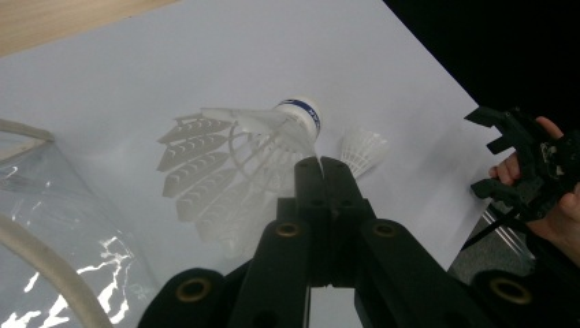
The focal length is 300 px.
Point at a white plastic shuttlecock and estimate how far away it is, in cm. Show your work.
Location: (365, 146)
Endpoints: (347, 131), (375, 164)
Span in the image = √((375 - 347)² + (164 - 131)²) = 43 px
Actual span ≈ 5.3 cm
Distance from the camera = focal length · actual span / span in the image = 300 · 5.3 / 43 = 37.0 cm
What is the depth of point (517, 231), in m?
1.505
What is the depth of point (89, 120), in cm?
29.9
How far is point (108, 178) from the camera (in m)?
0.287
